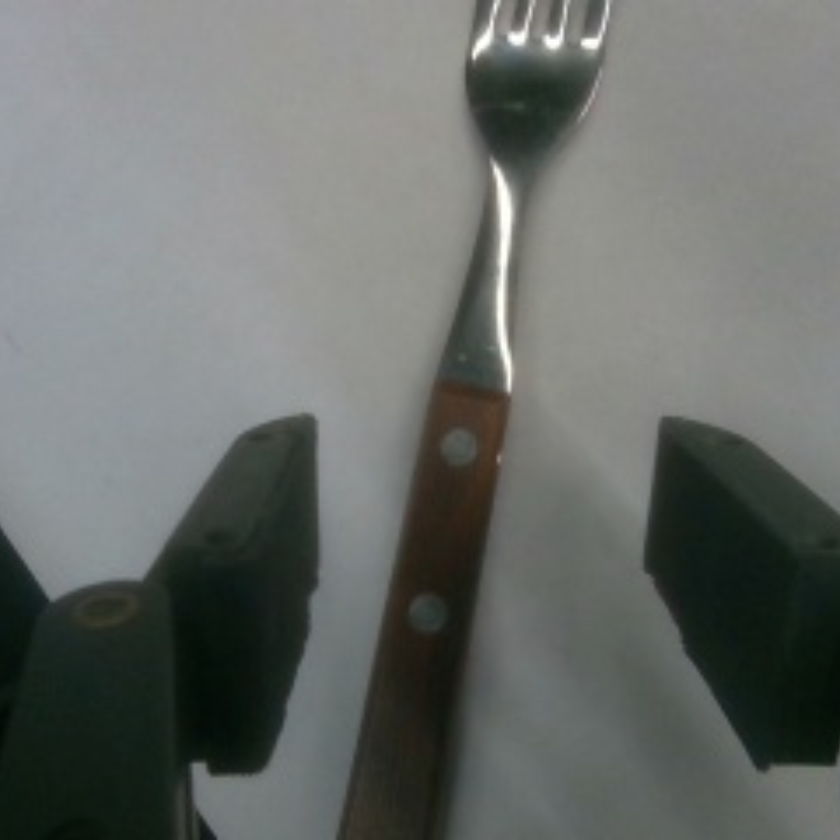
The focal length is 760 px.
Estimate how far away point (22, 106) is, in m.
0.15
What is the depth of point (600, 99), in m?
0.14
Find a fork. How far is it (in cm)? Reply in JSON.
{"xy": [537, 43], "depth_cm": 13.8}
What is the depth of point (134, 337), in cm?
14.1
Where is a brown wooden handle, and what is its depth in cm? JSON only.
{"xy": [393, 799], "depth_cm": 12.2}
